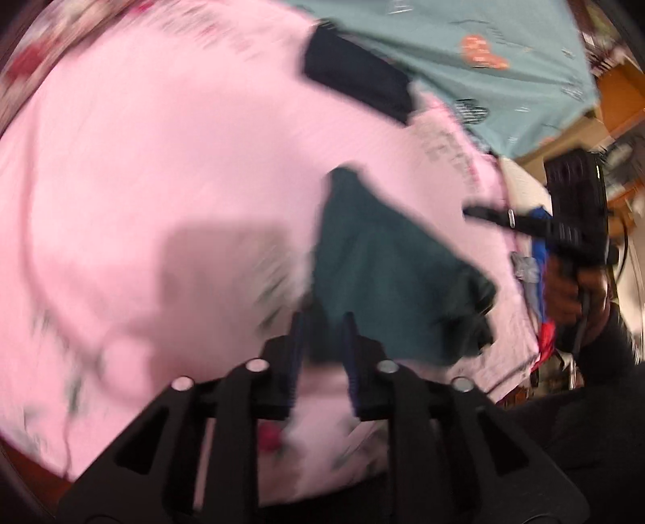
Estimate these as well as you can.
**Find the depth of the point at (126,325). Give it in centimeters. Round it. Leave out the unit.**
12

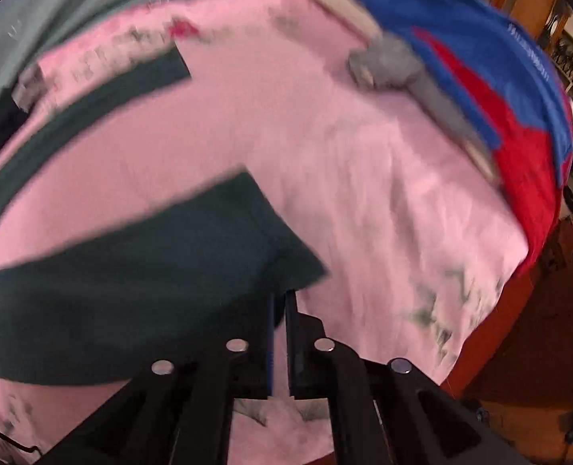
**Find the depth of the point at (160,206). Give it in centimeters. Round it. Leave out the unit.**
16

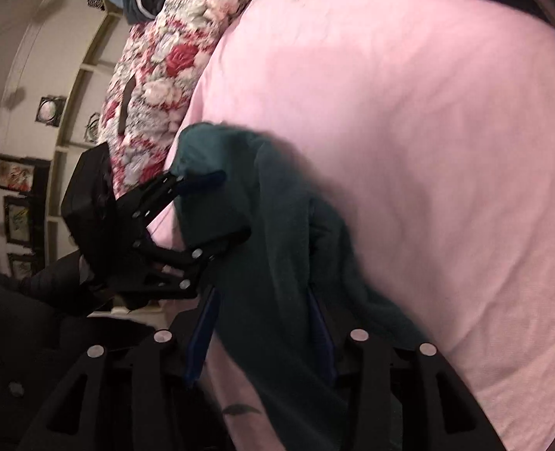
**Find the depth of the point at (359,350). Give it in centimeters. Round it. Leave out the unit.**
7

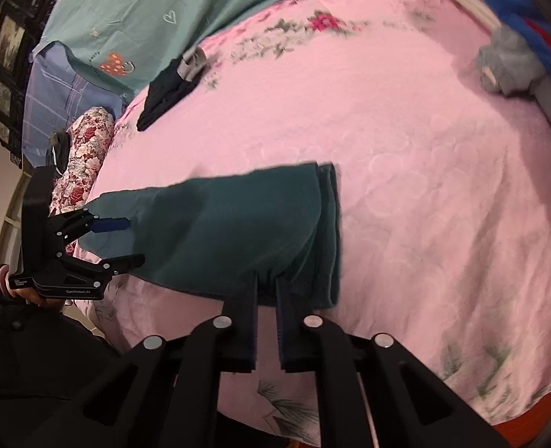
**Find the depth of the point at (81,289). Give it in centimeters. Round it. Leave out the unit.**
16

